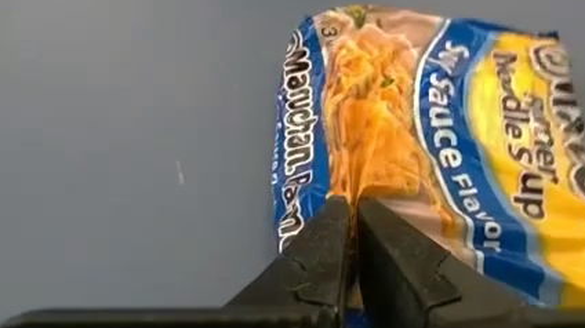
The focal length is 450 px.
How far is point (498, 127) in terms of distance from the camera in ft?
0.42

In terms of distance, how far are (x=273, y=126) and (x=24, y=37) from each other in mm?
122

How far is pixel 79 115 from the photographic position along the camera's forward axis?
6.95 inches

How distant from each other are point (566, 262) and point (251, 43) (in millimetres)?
147

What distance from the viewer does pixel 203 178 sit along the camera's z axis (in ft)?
0.53

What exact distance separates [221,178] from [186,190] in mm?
13

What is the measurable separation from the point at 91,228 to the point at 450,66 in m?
0.13

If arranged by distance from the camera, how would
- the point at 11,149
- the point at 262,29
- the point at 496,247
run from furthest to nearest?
the point at 262,29, the point at 11,149, the point at 496,247

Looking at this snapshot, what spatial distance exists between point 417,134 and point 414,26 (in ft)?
0.15

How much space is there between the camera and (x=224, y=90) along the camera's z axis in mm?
184

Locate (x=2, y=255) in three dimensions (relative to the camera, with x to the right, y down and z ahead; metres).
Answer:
(-0.091, 0.029, 0.146)

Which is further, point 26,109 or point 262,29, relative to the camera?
point 262,29

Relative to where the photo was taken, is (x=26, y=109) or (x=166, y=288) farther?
(x=26, y=109)

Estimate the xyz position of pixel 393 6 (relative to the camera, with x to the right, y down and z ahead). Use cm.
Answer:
(5.0, -7.8, 21.4)

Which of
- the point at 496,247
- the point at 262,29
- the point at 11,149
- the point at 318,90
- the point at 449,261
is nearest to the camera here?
the point at 449,261

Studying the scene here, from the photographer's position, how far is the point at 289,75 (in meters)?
0.15

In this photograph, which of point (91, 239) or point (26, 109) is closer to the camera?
point (91, 239)

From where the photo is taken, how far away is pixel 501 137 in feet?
0.41

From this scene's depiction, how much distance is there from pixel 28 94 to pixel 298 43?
11.3 cm

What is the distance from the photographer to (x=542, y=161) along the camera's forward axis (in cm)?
12.2

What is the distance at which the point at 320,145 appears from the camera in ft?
0.41

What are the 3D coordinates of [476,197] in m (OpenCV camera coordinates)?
(0.048, 0.009, 0.116)

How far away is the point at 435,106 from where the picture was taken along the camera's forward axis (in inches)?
5.11
